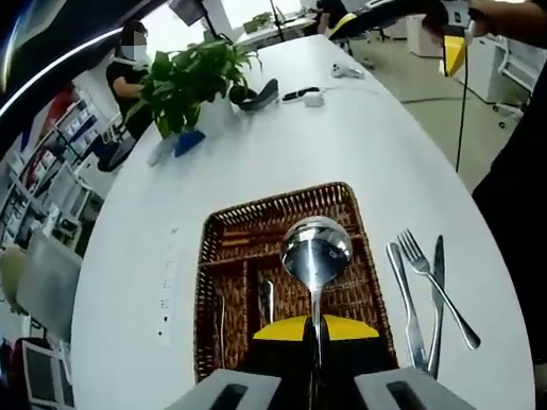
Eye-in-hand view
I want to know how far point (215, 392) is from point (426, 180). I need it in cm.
roughly 41.9 cm
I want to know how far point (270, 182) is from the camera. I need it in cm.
roughly 45.7 cm
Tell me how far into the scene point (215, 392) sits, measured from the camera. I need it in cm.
roughly 4.9 cm
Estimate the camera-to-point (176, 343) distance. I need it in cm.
roughly 31.2 cm
